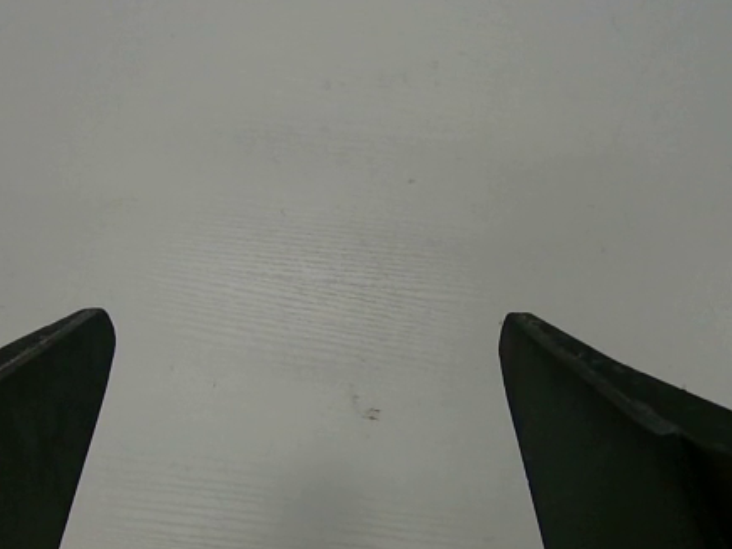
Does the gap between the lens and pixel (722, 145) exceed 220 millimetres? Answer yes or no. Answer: yes
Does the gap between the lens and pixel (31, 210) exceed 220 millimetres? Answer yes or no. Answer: yes
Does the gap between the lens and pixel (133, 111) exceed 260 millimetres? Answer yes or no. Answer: yes
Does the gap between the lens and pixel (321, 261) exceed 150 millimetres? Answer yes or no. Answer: yes
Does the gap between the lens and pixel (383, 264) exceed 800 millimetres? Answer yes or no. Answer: no
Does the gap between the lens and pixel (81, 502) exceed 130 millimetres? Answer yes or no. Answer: yes
